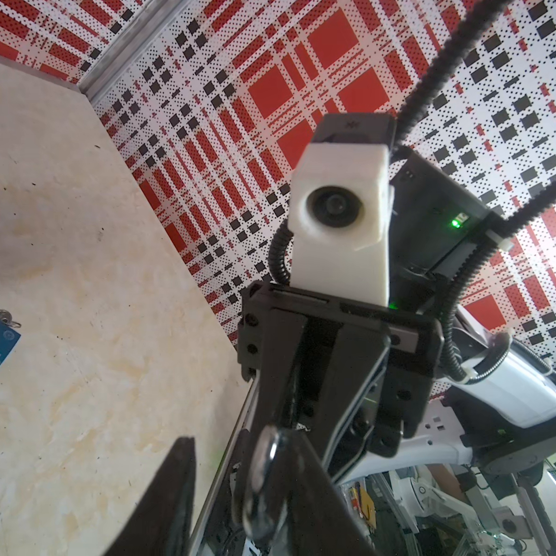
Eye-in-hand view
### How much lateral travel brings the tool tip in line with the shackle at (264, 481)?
0.7 cm right

